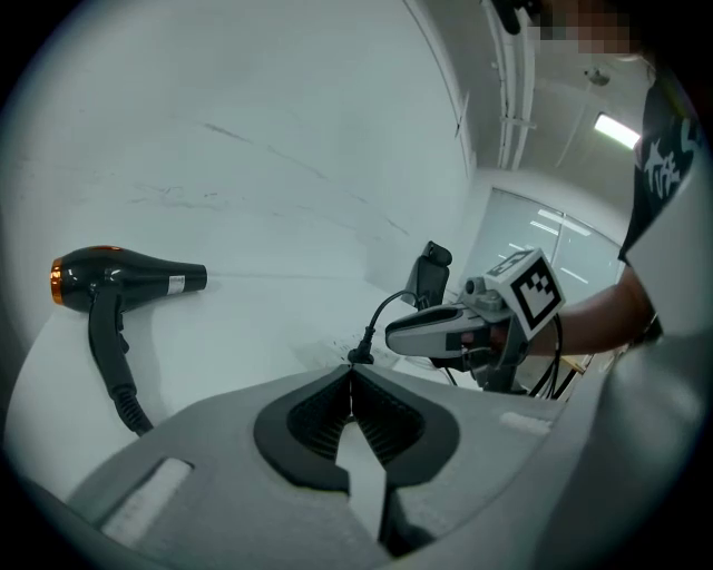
- I need the actual distance from the surface at [413, 333] to the surface at [393, 203], not the on-screen one.
- approx. 72 cm
- Give me the direct distance from the surface at [450, 206] to the surface at [247, 292].
- approx. 179 cm
- Say which is nearer to the lens: the surface at [247, 292] or the surface at [488, 157].
- the surface at [247, 292]
- Please tell me the depth of the surface at [393, 203] as seen from the camera.
- approx. 73 cm
- Please report the distance between the lens and the surface at [413, 333].
- approx. 17 cm
- In terms of distance to the camera, which is greater: the surface at [281, 168] or the surface at [450, 206]?
- the surface at [450, 206]
